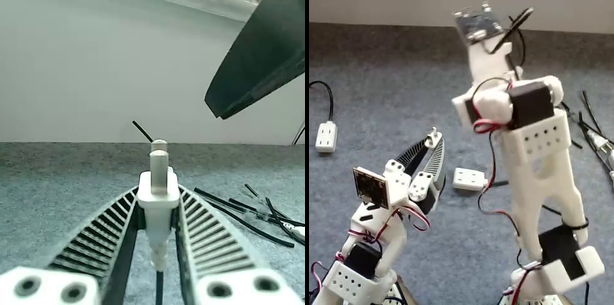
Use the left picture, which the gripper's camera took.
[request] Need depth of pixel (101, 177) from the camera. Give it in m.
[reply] Looks like 0.408 m.
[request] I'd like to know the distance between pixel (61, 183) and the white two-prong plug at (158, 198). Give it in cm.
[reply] Around 29.0 cm.
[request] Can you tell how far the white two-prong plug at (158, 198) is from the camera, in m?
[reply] Around 0.117 m.
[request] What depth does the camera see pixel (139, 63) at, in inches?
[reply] It's 17.6 in away.
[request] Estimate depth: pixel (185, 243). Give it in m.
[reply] It's roughly 0.094 m from the lens.
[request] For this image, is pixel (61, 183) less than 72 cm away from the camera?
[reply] Yes.
